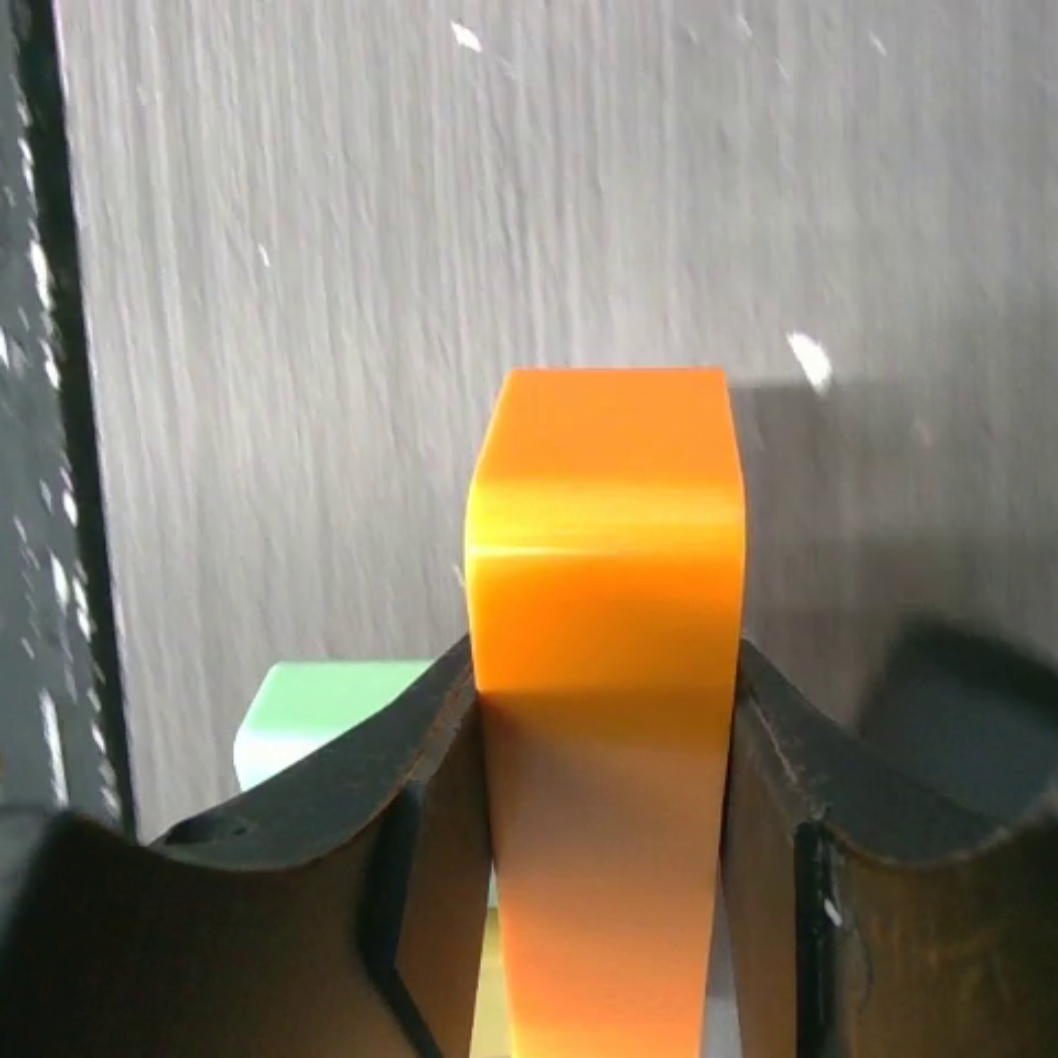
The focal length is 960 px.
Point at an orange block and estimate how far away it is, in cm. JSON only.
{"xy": [605, 508], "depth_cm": 10.1}
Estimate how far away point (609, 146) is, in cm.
20.6
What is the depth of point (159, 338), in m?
0.247
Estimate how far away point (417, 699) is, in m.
0.112
